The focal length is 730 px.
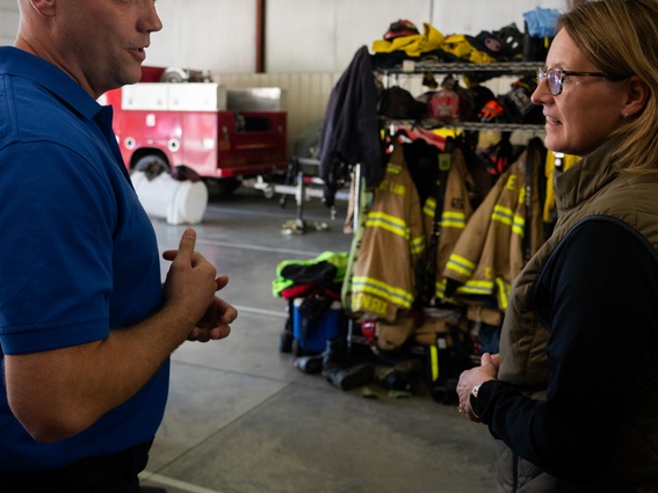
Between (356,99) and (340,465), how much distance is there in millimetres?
2322

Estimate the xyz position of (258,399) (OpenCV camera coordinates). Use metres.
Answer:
(-0.45, 0.97, 4.61)

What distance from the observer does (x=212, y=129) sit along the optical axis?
11.8m

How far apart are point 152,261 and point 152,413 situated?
30 cm

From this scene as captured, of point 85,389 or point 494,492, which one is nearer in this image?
point 85,389

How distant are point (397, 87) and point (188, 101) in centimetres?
759

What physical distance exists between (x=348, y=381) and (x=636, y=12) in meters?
3.74

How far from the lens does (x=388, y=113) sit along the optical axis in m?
5.01

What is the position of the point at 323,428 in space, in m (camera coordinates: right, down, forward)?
(-0.04, 1.05, 4.23)

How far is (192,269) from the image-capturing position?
4.10ft

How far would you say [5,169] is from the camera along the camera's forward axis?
94 cm

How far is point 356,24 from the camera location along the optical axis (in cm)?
1449

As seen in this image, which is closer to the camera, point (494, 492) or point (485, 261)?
point (494, 492)

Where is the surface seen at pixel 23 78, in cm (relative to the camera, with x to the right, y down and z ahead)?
(-47, -26, 109)

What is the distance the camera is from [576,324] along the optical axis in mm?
1133

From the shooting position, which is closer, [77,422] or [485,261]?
[77,422]

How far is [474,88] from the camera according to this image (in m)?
5.25

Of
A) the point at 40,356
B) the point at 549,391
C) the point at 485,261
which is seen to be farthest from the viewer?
the point at 485,261

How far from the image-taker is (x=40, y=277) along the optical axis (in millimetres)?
918

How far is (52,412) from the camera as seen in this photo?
96 centimetres

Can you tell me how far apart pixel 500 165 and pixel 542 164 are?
528 mm

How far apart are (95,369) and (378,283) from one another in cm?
392

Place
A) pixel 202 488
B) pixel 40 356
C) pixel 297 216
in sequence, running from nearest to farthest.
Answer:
1. pixel 40 356
2. pixel 202 488
3. pixel 297 216
